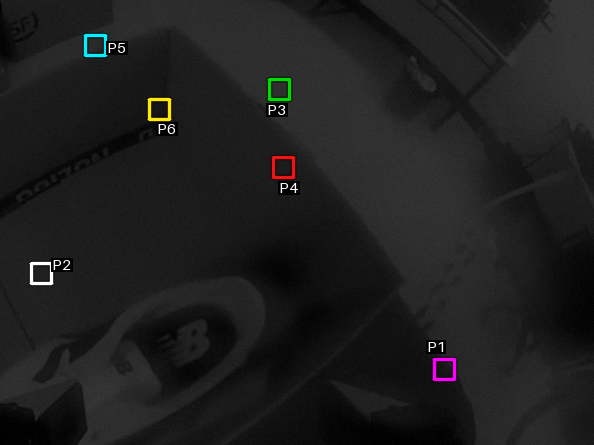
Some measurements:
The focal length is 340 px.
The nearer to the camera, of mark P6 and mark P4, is mark P4.
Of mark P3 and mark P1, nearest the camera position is mark P1.
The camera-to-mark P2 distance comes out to 26 centimetres.
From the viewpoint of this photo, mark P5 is 134 centimetres away.
